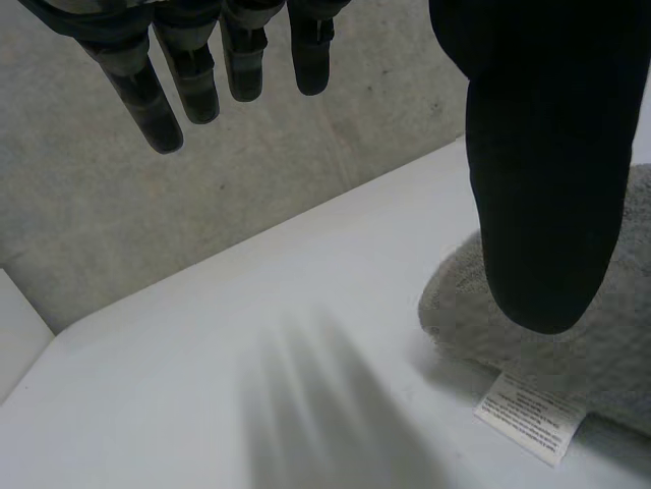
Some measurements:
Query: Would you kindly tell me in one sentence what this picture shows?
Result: The picture shows a black robotic hand above a white surface, with a grey, fuzzy, tagged cloth item on the right and a grey floor beyond.
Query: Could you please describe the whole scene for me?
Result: Black robotic fingers reach in from the top of the view, over a smooth white surface where they cast a soft shadow. On the right lies a grey, fuzzy cloth item with a white printed tag sticking out. A plain grey, concrete-like floor can be seen beyond the edge of the white surface.
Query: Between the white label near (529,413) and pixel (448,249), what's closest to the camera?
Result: The white label near (529,413)
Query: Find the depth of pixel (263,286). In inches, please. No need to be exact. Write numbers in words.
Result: Nineteen inches
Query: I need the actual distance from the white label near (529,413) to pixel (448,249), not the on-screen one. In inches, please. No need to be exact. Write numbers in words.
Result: Eight inches
